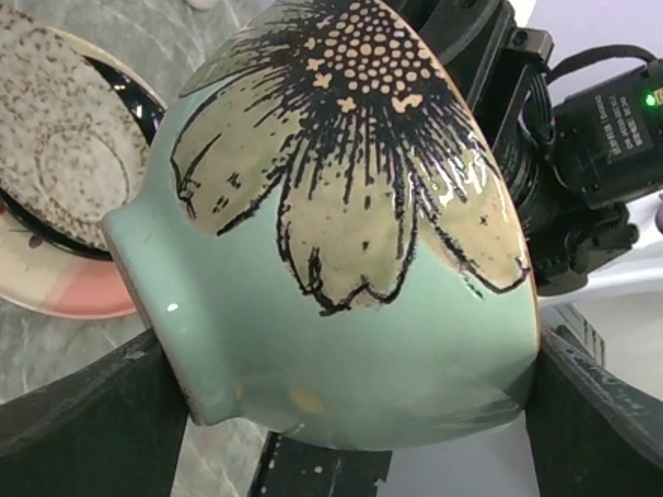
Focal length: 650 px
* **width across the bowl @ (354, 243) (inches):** 3
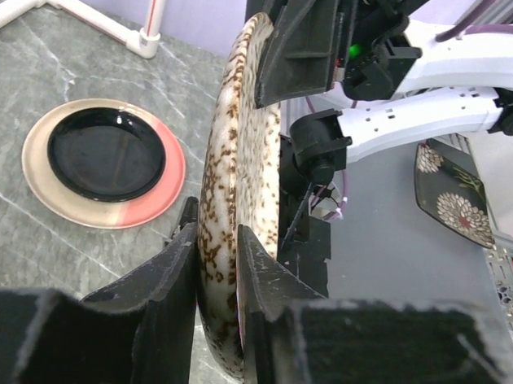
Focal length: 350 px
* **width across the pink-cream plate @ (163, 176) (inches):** 8
